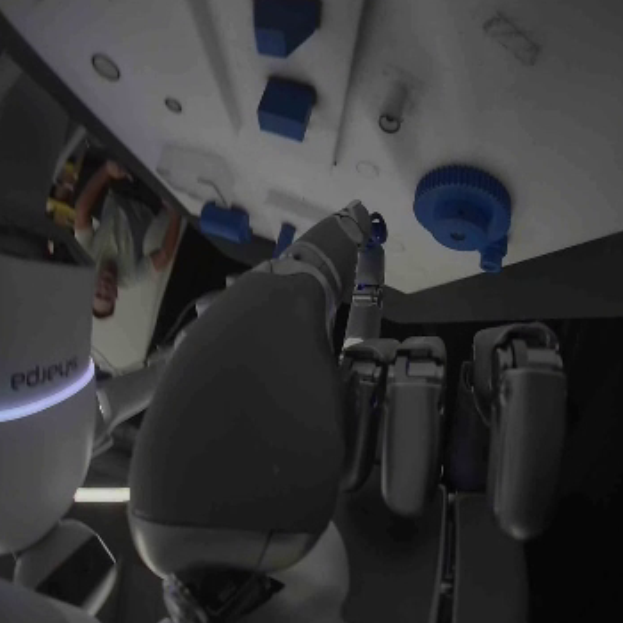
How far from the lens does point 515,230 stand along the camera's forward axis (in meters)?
0.12

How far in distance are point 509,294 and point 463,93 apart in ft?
0.69

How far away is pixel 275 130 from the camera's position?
9.9 centimetres

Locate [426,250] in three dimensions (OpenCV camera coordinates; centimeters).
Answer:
(10.7, -4.7, 20.7)

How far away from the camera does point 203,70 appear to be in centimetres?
9.1

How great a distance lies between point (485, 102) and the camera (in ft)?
0.22

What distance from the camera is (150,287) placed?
1.41 metres

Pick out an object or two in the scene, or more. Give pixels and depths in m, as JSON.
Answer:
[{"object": "gear", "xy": [461, 209], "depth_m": 0.113}]

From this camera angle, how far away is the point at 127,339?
1.34 m

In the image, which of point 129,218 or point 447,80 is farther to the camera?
point 129,218

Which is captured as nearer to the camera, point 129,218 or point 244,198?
point 244,198

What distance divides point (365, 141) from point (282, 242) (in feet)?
0.45

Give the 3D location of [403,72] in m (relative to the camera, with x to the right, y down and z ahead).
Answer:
(0.037, -0.078, 0.075)

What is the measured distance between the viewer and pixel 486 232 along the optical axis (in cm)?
11.5

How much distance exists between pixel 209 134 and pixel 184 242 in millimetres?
1587

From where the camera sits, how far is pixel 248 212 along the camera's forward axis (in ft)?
0.95

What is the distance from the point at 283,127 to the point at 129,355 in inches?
69.13

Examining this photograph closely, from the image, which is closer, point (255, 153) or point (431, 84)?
point (431, 84)
